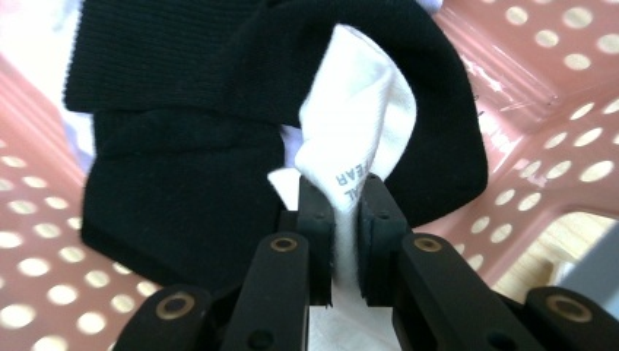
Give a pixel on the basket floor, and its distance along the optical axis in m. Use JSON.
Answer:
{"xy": [44, 242], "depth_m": 0.127}

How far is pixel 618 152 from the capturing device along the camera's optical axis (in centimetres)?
9.5

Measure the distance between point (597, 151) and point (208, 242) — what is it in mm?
146

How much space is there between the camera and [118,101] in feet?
0.479

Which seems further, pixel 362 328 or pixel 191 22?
pixel 191 22

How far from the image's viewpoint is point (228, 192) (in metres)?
0.136

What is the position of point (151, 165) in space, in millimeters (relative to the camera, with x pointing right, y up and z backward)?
(-67, 4, -134)

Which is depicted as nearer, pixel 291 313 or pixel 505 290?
pixel 291 313

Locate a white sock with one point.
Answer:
(361, 103)

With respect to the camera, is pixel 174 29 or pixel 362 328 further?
pixel 174 29

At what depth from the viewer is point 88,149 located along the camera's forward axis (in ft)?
0.520

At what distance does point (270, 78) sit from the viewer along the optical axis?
132 mm

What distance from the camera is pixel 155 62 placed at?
14.6cm

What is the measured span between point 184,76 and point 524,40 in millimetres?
145

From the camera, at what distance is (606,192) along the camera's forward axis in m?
0.089

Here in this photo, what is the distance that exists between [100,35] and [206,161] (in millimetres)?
88

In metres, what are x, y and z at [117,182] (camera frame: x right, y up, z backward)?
(-0.081, -0.003, -0.133)

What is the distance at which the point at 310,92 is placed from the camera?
0.131m

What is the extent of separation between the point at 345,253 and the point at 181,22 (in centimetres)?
13.1
